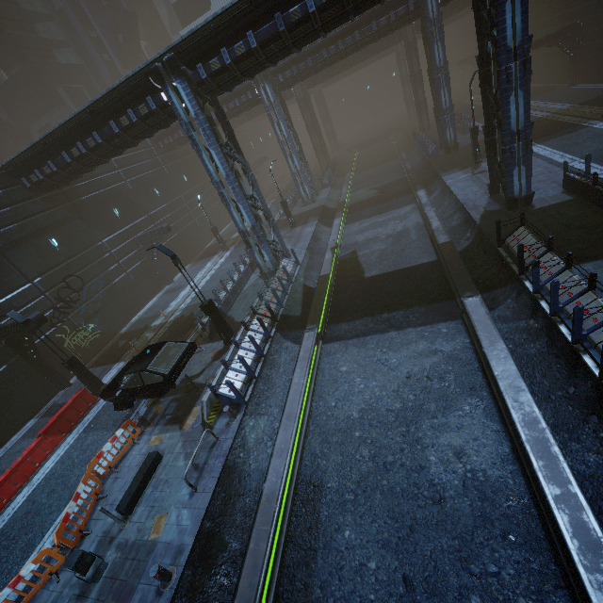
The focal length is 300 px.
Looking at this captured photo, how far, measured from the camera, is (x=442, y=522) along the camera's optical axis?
274 inches

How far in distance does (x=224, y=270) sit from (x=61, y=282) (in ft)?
35.6

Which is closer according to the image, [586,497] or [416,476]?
[586,497]

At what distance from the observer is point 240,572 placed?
709 cm

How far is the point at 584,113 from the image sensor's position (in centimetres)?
2156

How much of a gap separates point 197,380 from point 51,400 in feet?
36.7

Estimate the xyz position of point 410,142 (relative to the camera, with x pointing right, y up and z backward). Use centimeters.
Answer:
(1420, 2072, -3934)

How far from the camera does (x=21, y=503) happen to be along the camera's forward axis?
11.5 m

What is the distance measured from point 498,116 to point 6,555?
25.0 m

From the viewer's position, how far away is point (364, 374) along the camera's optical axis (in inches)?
452

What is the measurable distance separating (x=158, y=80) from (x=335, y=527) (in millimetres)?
19016

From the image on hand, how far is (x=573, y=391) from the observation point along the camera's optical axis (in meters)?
7.64

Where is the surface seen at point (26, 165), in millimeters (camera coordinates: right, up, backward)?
(-16212, 8036, -17797)

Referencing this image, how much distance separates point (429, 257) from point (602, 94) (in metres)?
22.6

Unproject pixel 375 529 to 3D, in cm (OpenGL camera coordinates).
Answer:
(181, -555, -736)

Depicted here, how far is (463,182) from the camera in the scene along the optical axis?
20141mm

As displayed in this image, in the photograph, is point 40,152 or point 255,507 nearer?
point 255,507

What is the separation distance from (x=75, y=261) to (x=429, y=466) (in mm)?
24215

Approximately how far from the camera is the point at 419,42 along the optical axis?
66125mm

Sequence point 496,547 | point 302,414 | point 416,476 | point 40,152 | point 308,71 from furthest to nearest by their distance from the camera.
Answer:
point 308,71
point 40,152
point 302,414
point 416,476
point 496,547

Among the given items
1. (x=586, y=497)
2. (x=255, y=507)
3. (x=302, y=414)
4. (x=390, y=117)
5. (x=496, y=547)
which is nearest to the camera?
(x=586, y=497)

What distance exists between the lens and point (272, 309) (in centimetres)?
1542

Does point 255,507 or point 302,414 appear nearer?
point 255,507
